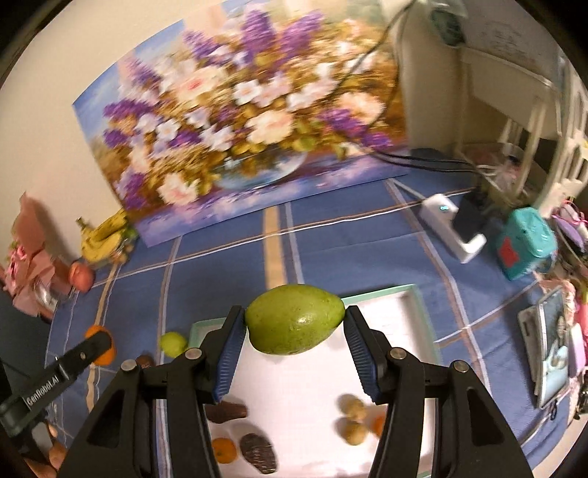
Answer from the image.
**Question:** Would the white power strip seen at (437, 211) need a longer hook than the green mango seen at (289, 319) to pull it in to the camera?
**Answer:** yes

**Question:** Would a robot be mistaken if it reported that the white power strip appears left of the flower painting in the camera image?
**Answer:** yes

**Question:** If the items were listed from top to bottom as they appear in the image, would the white power strip come after the flower painting?
**Answer:** yes

**Question:** With the gripper at the image centre, which of its sides is less likely to bump the white power strip, left or right?
**Answer:** left

